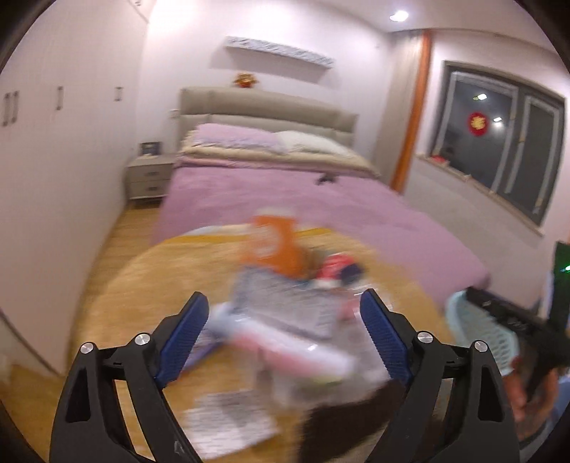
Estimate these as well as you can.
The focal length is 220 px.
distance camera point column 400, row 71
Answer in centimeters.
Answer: Maybe 183 cm.
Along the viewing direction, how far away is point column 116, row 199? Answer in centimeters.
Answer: It's 147 cm away.
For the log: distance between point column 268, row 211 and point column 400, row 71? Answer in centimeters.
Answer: Just about 256 cm.
